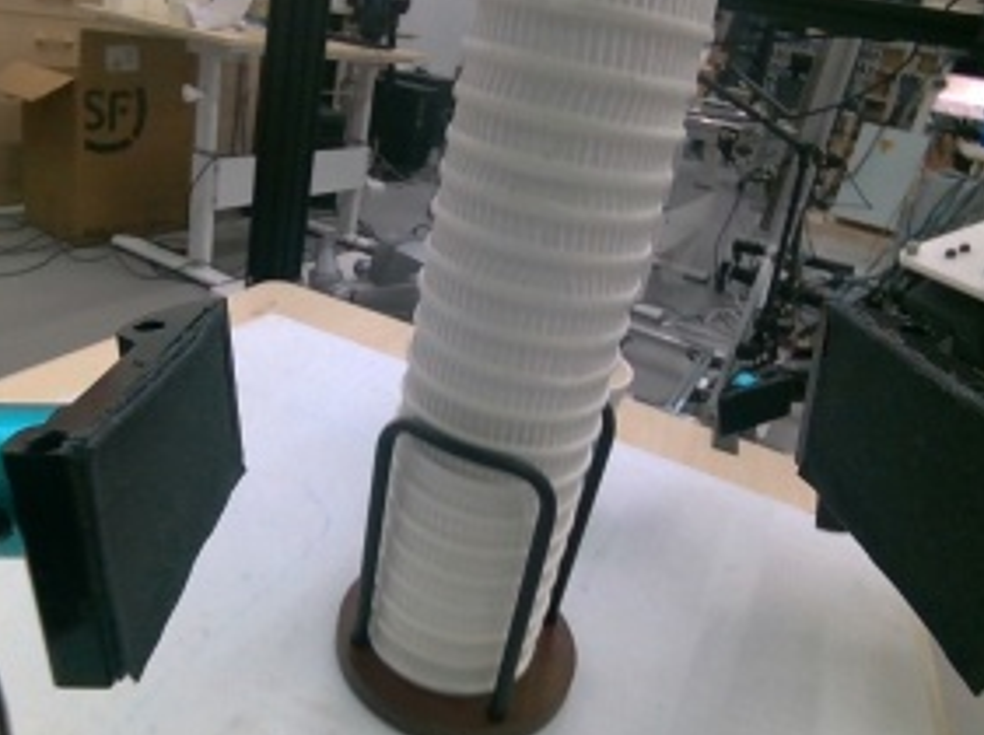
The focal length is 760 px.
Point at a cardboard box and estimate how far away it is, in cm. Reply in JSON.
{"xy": [110, 117], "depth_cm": 231.3}
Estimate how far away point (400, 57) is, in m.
2.662
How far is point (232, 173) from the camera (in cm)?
217.7
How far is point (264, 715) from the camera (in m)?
0.298
